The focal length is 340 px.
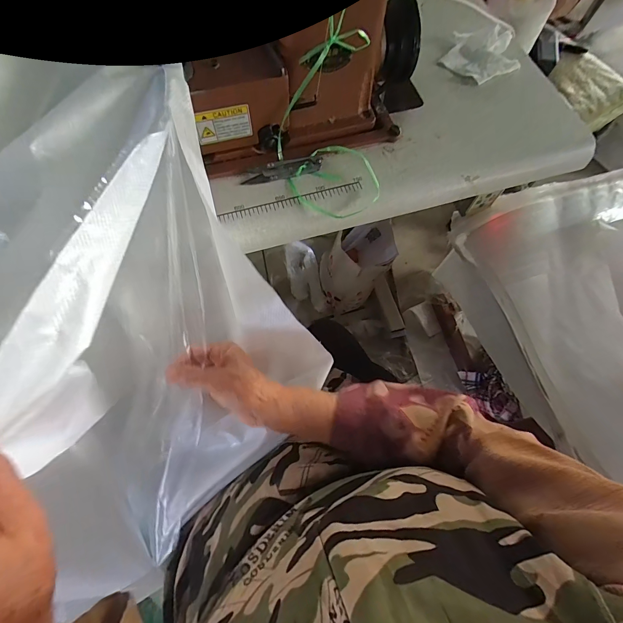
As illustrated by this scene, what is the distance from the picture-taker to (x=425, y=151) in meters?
0.445

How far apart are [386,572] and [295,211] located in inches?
13.94

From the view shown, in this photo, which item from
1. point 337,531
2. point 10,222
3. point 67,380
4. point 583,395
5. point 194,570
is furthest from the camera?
point 583,395

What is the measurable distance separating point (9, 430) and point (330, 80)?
1.470ft

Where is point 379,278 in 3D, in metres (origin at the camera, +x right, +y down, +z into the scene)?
(0.213, -0.104, 1.056)

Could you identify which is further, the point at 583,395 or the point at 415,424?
the point at 583,395

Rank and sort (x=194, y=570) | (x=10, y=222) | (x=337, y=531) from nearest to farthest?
(x=337, y=531), (x=10, y=222), (x=194, y=570)

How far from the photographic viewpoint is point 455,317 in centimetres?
107.8

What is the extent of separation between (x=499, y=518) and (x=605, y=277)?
548 mm

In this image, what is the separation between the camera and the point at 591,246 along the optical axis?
580 millimetres

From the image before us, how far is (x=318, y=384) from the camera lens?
1.268 feet

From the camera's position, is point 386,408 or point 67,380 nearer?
point 67,380

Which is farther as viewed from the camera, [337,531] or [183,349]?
[183,349]

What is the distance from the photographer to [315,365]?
38.6 cm

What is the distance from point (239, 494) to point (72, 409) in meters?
0.191

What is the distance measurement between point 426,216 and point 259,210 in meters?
1.029

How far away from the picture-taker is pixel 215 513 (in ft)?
1.253

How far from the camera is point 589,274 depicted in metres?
0.590

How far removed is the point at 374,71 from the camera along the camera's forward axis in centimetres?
41.3

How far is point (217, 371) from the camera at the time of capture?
1.119 ft

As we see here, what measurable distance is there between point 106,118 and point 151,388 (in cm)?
28.1

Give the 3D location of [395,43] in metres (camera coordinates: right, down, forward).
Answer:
(0.104, -0.331, 0.415)

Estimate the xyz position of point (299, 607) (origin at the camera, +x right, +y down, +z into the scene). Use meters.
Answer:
(-0.006, 0.155, 0.176)
